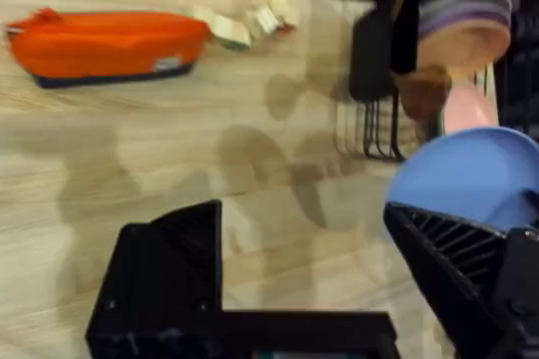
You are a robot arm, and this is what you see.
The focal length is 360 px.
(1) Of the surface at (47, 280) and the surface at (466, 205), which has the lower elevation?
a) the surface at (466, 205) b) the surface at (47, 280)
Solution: b) the surface at (47, 280)
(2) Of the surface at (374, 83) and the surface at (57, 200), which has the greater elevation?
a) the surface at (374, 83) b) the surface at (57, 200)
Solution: a) the surface at (374, 83)
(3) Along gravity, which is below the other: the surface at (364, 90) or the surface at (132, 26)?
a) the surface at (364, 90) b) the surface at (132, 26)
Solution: a) the surface at (364, 90)
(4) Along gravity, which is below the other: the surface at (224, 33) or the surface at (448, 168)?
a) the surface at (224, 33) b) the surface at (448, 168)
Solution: a) the surface at (224, 33)
